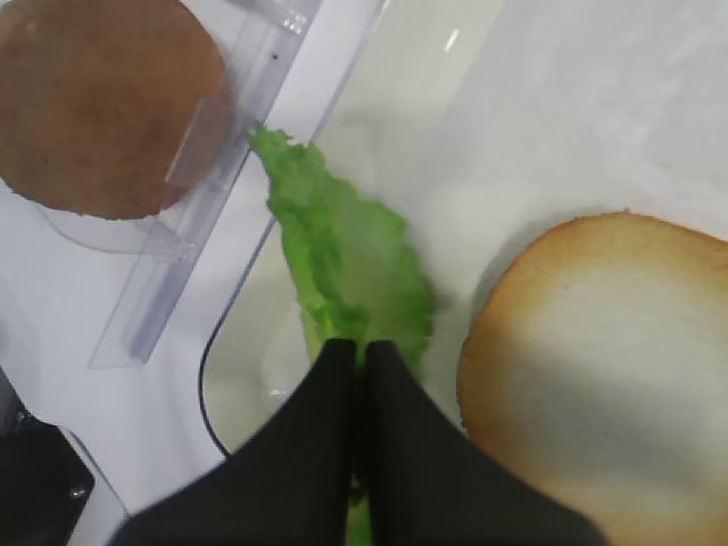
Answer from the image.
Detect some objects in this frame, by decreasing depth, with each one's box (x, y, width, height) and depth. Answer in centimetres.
- clear plastic holder: [90, 0, 231, 370]; 24.5 cm
- round bread slice: [0, 0, 223, 218]; 20.4 cm
- round bread slice: [457, 213, 271, 333]; 14.9 cm

